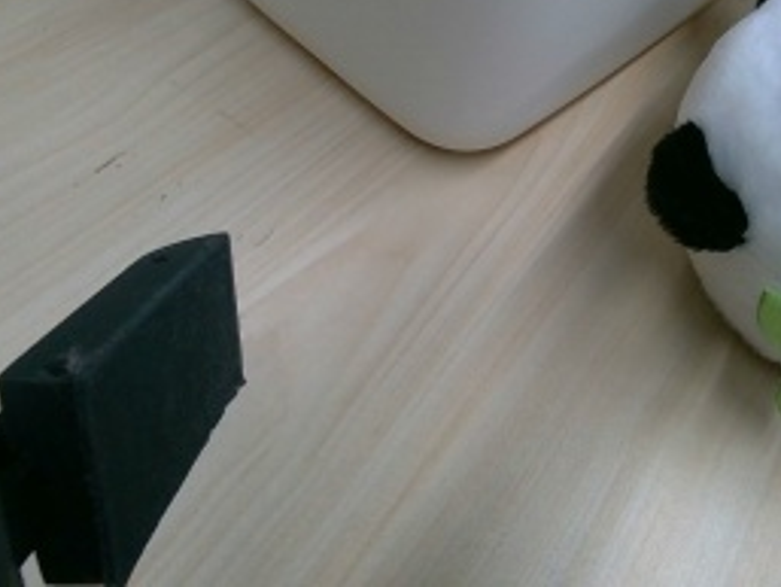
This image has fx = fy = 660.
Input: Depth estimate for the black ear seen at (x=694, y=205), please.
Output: 18.0 centimeters
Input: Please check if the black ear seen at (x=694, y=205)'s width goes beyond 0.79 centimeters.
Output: Yes
